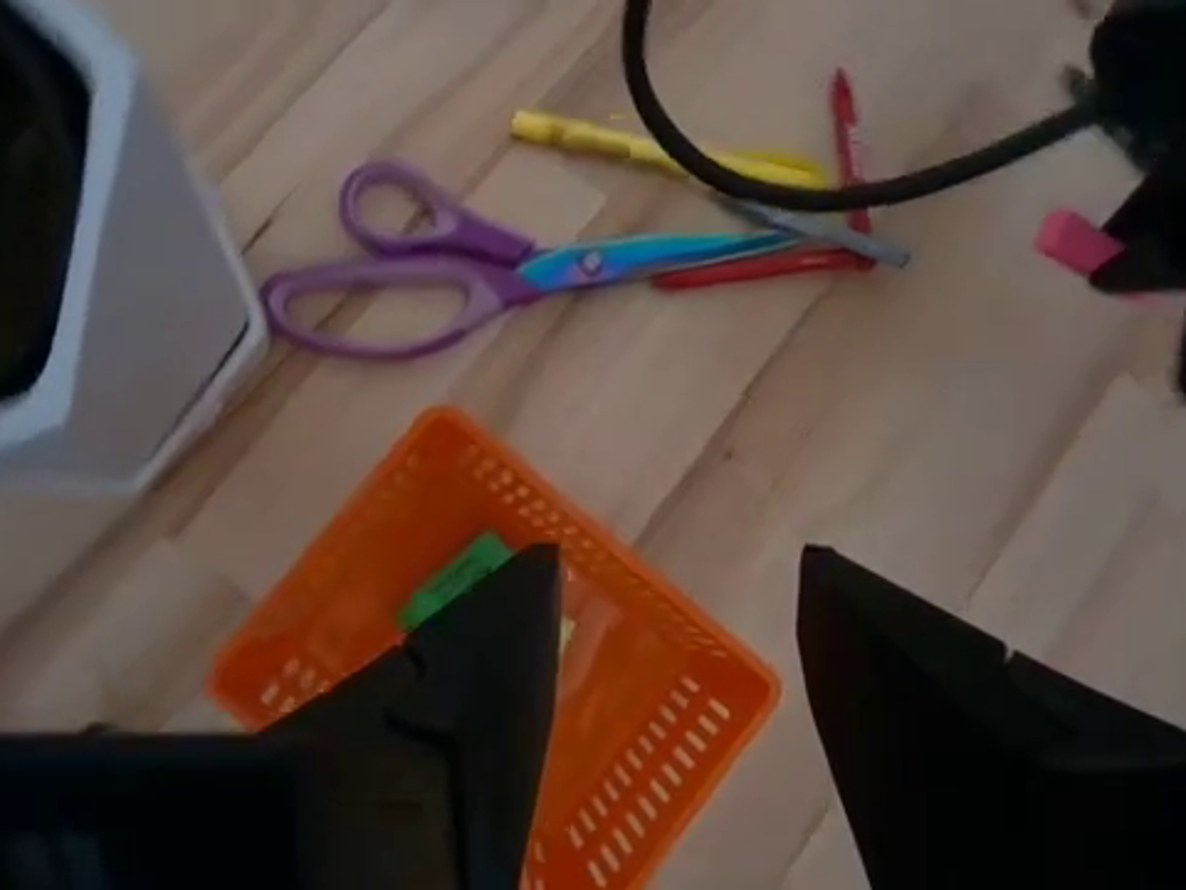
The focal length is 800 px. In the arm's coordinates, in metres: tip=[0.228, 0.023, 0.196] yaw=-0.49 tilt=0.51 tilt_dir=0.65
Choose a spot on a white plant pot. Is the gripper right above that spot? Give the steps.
White plant pot: at (6, 275)
Where the gripper would land: (520, 558)
Error right in the picture ≈ -0.127 m
Error up in the picture ≈ 0.065 m
Picture right, in the arm's axes = (cos(yaw), sin(yaw)) = (cos(-0.49), sin(-0.49)) = (0.882, -0.471)
Picture up, in the arm's axes = (-sin(yaw), cos(yaw)) = (0.471, 0.882)
Move = error right · picture right + error up · picture up = -0.127 · (0.882, -0.471) + 0.065 · (0.471, 0.882) = (-0.081, 0.117) m
Target = tip + move = (0.228, 0.023) + (-0.081, 0.117) = (0.147, 0.140) m
Length of the move = √((-0.081)² + 0.117²) = 0.142 m
Lined up (within 0.02 m)? 0.142 ≥ 0.02, so no
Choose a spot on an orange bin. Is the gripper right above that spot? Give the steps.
Orange bin: at (616, 703)
Where the gripper would land: (520, 558)
Error right in the picture ≈ 0.038 m
Error up in the picture ≈ -0.057 m
Picture right, in the arm's axes = (cos(yaw), sin(yaw)) = (cos(-0.49), sin(-0.49)) = (0.882, -0.471)
Picture up, in the arm's axes = (-sin(yaw), cos(yaw)) = (0.471, 0.882)
Move = error right · picture right + error up · picture up = 0.038 · (0.882, -0.471) + (-0.057) · (0.471, 0.882) = (0.007, -0.068) m
Target = tip + move = (0.228, 0.023) + (0.007, -0.068) = (0.235, -0.045) m
Length of the move = √(0.007² + (-0.068)²) = 0.068 m
Lined up (within 0.02 m)? 0.068 ≥ 0.02, so no
